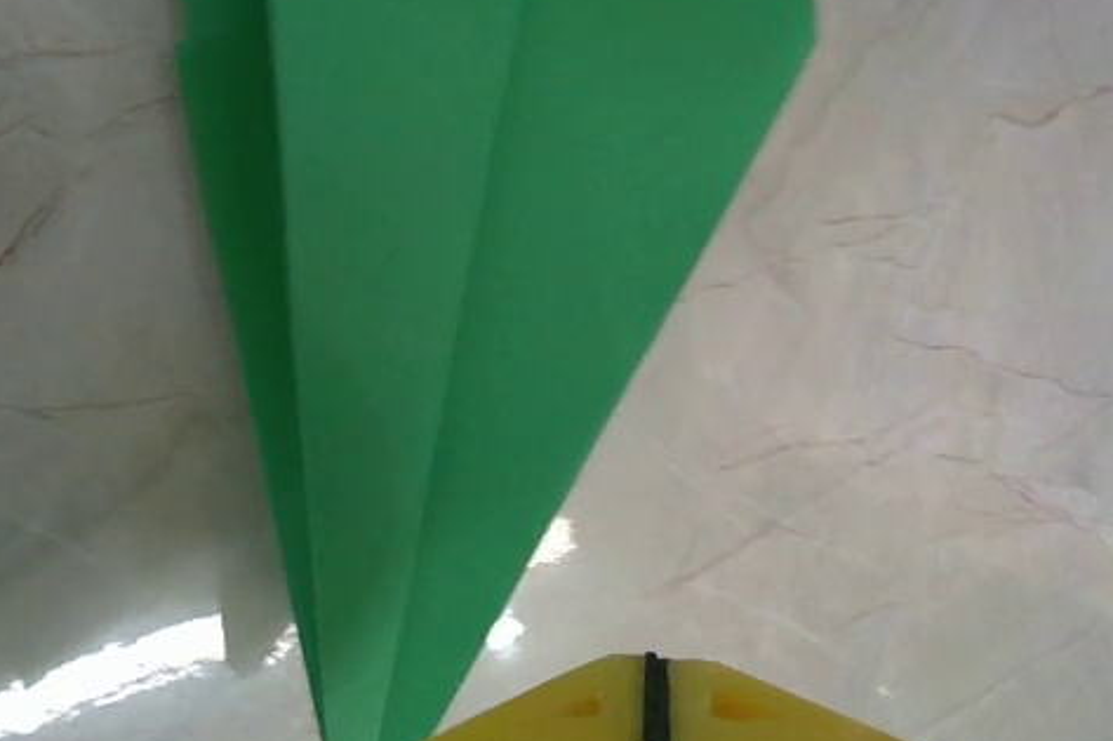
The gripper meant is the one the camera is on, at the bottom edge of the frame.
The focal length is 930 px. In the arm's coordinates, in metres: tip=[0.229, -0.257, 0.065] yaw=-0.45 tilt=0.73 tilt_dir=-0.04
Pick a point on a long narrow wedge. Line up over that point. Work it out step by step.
Long narrow wedge: at (478, 149)
Going straight down, the gripper lands at: (435, 564)
Gap right in the picture ≈ 0.009 m
Gap up in the picture ≈ 0.058 m
Picture right, in the arm's axes = (cos(yaw), sin(yaw)) = (cos(-0.45), sin(-0.45)) = (0.900, -0.435)
Picture up, in the arm's axes = (-sin(yaw), cos(yaw)) = (0.435, 0.900)
Move = gap right * picture right + gap up * picture up = 0.009 * (0.900, -0.435) + 0.058 * (0.435, 0.900) = (0.033, 0.048) m
Target = tip + move = (0.229, -0.257) + (0.033, 0.048) = (0.262, -0.209) m
Length of the move = sqrt(0.033^2 + 0.048^2) = 0.058 m
Lined up before the move (within 0.02 m)? 0.058 >= 0.02, so no
